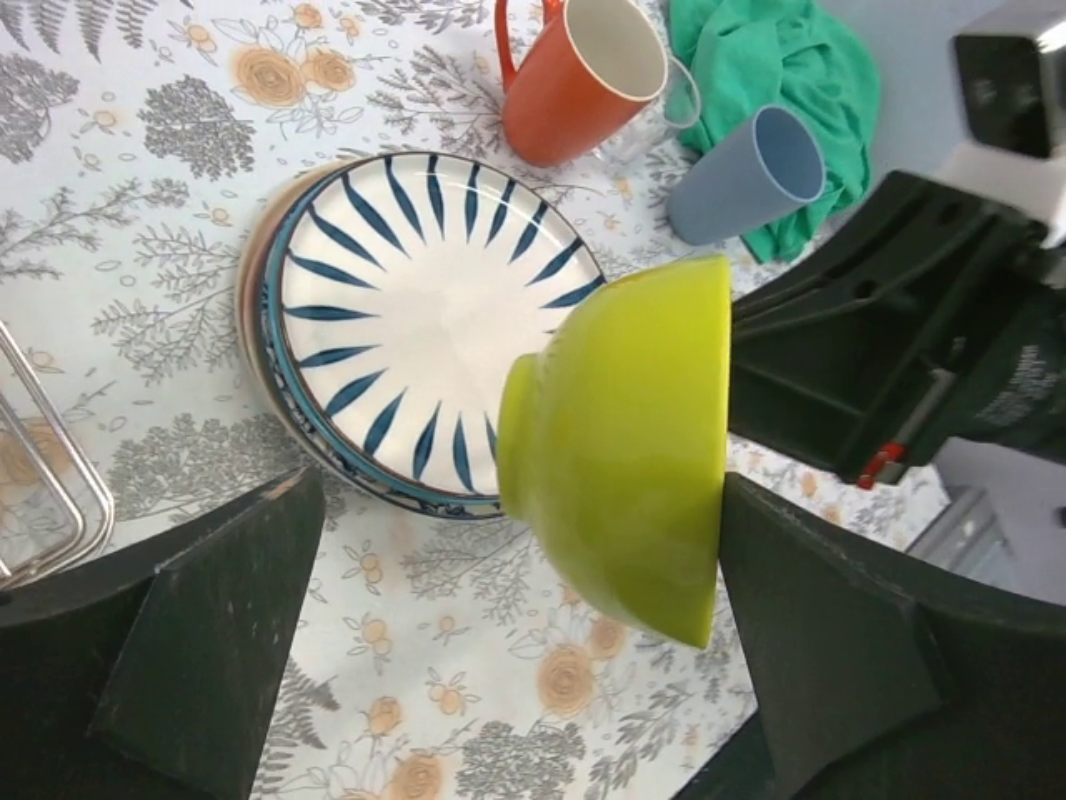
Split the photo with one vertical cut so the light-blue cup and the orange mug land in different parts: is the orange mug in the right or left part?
left
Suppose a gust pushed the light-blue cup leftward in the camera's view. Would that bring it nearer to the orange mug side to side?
yes
